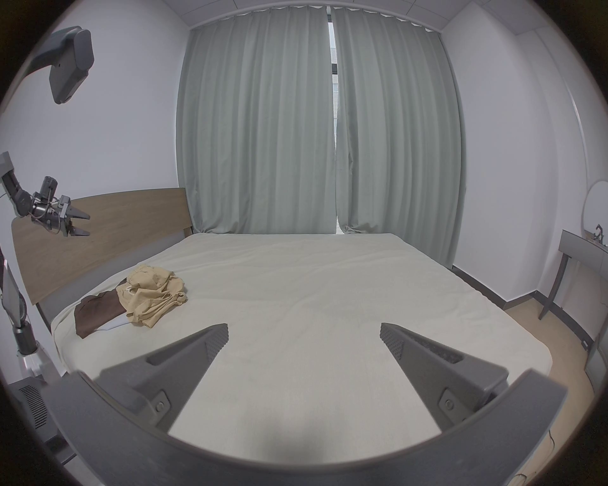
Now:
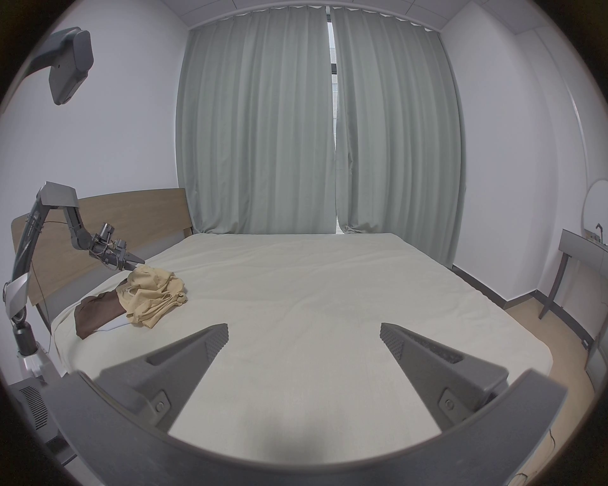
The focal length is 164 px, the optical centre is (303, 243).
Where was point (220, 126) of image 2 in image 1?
[220, 126]
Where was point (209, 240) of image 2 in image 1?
[209, 240]
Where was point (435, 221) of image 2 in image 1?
[435, 221]
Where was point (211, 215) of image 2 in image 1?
[211, 215]
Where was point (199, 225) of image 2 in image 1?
[199, 225]
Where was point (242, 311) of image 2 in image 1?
[242, 310]
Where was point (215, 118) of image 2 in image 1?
[216, 117]
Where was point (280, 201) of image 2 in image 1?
[280, 201]
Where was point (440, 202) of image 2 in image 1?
[440, 203]
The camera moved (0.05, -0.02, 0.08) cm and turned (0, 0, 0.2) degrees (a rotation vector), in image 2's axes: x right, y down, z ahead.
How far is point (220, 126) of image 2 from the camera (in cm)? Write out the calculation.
Match in image 1: (220, 126)
Lens distortion: too large to triangulate
Estimated depth ≈ 118.3 cm
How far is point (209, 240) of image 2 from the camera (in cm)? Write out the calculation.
Match in image 1: (209, 240)
Lens distortion: too large to triangulate
Estimated depth ≈ 129.1 cm
